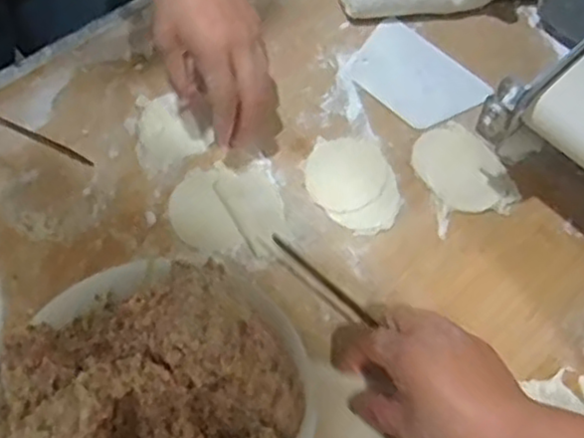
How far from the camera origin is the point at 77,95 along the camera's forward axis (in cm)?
62.9

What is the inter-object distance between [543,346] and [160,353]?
0.29 meters

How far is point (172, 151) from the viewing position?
0.61 meters

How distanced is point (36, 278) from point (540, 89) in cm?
41.1

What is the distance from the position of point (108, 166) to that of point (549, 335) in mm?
374

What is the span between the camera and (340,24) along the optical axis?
2.229 ft

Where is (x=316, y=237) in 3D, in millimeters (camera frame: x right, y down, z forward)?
(20, 14, 573)

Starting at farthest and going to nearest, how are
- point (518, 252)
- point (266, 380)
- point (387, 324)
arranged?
point (518, 252) → point (387, 324) → point (266, 380)

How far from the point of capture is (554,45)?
0.67 metres

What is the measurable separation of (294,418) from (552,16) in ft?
1.49

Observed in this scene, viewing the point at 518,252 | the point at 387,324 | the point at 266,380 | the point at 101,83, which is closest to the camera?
the point at 266,380

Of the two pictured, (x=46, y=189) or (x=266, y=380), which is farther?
(x=46, y=189)

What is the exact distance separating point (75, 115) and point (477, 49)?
1.243 ft

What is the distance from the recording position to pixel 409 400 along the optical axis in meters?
0.45

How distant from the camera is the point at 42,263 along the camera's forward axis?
0.56 metres

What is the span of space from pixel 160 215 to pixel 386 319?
0.20 metres

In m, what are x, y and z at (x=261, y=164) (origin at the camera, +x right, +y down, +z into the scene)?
(-0.026, -0.047, 0.603)

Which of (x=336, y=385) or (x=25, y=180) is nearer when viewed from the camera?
(x=336, y=385)

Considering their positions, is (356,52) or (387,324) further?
(356,52)

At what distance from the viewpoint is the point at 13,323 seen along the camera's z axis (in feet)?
1.76

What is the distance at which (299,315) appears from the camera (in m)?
0.54

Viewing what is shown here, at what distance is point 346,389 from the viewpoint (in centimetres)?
50.5

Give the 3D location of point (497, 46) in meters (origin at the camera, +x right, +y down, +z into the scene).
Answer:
(0.201, -0.169, 0.681)
